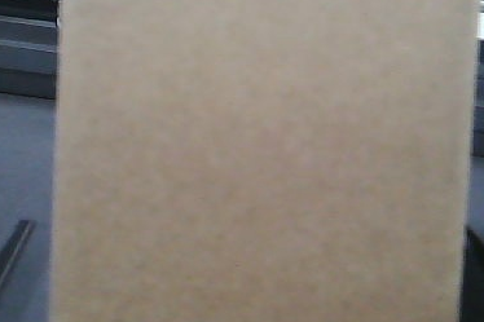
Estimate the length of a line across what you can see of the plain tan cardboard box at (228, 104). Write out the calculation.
Actual size ≈ 5.6 cm
Endpoints: (59, 98), (470, 113)
Apparent size = √((470 - 59)² + (113 - 98)²) = 411 px
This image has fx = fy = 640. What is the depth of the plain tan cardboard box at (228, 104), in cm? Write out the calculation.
Distance from the camera = focal length × actual size / apparent size = 640 × 5.6 / 411 = 8.7 cm
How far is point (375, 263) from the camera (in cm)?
8.8
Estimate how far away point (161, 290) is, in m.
0.088
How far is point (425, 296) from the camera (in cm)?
8.7
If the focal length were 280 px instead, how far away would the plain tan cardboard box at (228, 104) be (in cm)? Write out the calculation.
Distance from the camera = focal length × actual size / apparent size = 280 × 5.6 / 411 = 3.8 cm
